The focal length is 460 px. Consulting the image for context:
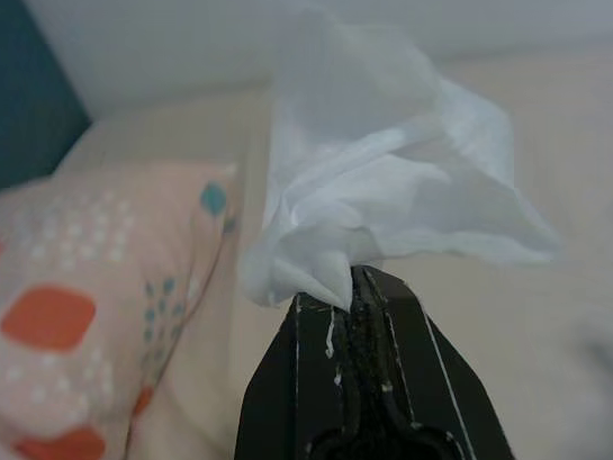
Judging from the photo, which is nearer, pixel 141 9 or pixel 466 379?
pixel 466 379

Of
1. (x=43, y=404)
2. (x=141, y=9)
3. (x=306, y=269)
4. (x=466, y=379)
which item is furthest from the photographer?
(x=141, y=9)

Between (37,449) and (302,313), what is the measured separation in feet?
0.947

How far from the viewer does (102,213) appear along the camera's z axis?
440 mm

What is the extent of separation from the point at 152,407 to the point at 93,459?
110mm

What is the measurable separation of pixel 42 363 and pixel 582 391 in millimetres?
409

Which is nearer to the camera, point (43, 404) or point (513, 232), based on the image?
point (513, 232)

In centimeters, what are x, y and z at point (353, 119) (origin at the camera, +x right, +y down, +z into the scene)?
(1.1, -2.7, 11.4)

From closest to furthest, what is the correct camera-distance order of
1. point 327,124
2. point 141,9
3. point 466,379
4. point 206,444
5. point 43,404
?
point 466,379
point 327,124
point 43,404
point 206,444
point 141,9

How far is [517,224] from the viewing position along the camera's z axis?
0.324 ft

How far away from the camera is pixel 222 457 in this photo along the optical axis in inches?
15.18

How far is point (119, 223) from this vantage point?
43.4cm

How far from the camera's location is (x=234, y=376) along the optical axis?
1.437ft

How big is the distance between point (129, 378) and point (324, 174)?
33.6 centimetres

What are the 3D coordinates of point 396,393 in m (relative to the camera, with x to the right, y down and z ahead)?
(0.013, 0.023, 0.064)

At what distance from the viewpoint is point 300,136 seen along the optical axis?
11.8 centimetres

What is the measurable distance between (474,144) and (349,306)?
0.164 feet

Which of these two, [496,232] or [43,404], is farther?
[43,404]

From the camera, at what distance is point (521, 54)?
0.864m

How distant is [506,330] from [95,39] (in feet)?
2.740

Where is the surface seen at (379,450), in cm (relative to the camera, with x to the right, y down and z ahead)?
(1.0, 3.0, 6.2)

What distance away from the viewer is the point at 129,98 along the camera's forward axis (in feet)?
2.953

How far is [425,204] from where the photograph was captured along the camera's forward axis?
10.3 cm
